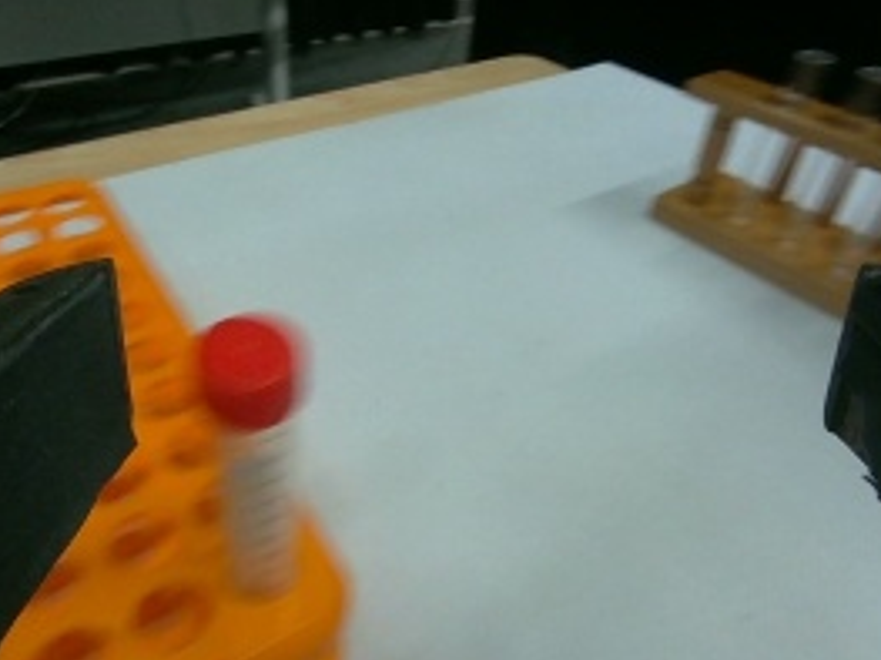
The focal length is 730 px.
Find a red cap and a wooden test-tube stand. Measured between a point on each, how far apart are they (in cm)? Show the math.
Red cap: pixel (249, 350), depth ≈ 13.4 cm
Wooden test-tube stand: pixel (792, 242), depth ≈ 38.7 cm
Difference across the image ≈ 23.6 cm
Depth difference = 38.7 - 13.4 = 25.3 cm
Straight-line distance = √(difference across the image² + depth difference²) = √(23.6² + 25.3²) = 34.6 cm
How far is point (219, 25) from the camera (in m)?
1.81
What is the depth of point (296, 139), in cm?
48.7
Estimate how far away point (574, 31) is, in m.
1.39
